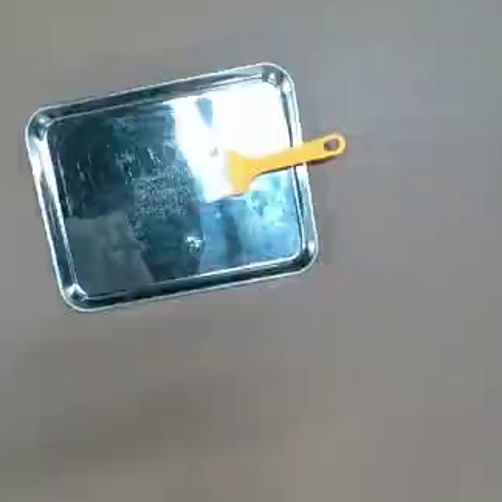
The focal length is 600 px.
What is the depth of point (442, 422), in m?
0.643
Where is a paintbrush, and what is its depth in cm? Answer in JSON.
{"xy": [282, 161], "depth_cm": 58.4}
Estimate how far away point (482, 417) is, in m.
0.641
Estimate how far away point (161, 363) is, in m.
0.642
